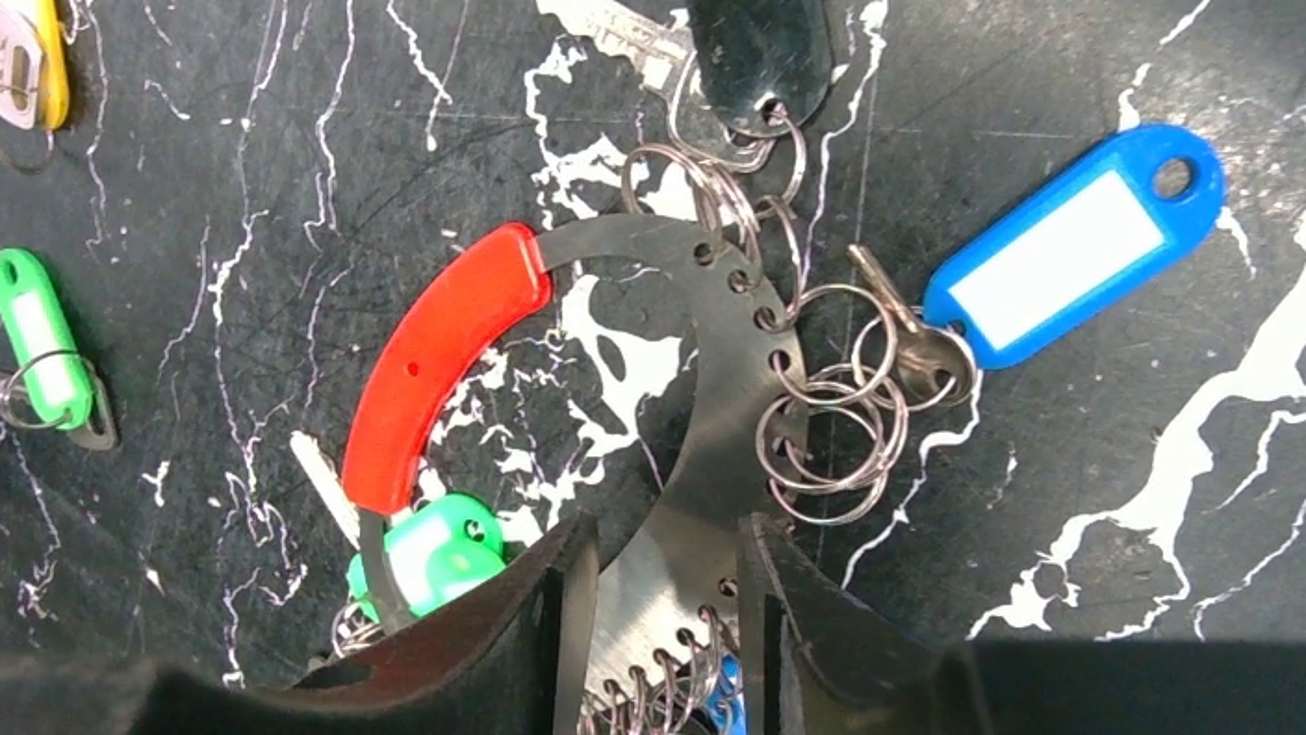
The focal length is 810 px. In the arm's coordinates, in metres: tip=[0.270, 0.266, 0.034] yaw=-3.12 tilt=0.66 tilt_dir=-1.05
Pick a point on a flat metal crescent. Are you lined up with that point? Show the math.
Flat metal crescent: at (704, 407)
Going straight down, the gripper lands at: (689, 503)
Offset right in the image ≈ 0.002 m
Offset up in the image ≈ 0.019 m
Image right, in the arm's axes = (cos(yaw), sin(yaw)) = (cos(-3.12), sin(-3.12)) = (-1.000, -0.022)
Image up, in the arm's axes = (-sin(yaw), cos(yaw)) = (0.022, -1.000)
Move = offset right * image right + offset up * image up = 0.002 * (-1.000, -0.022) + 0.019 * (0.022, -1.000) = (-0.002, -0.019) m
Goal = tip + move = (0.270, 0.266) + (-0.002, -0.019) = (0.268, 0.247) m
Length of the move = sqrt((-0.002)^2 + (-0.019)^2) = 0.019 m
Lined up (within 0.02 m)? 0.019 < 0.02, so yes
